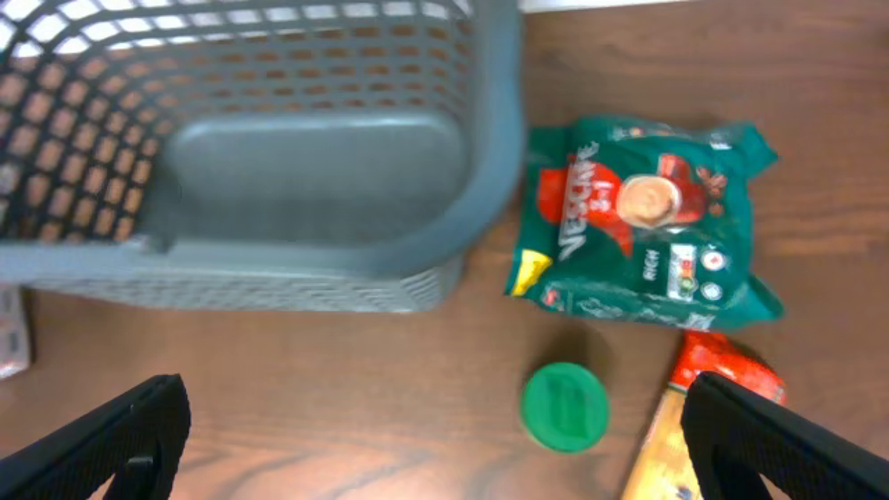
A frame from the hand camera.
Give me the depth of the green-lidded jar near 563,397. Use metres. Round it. Close to 0.34m.
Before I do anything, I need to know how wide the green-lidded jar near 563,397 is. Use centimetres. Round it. My estimate is 6cm.
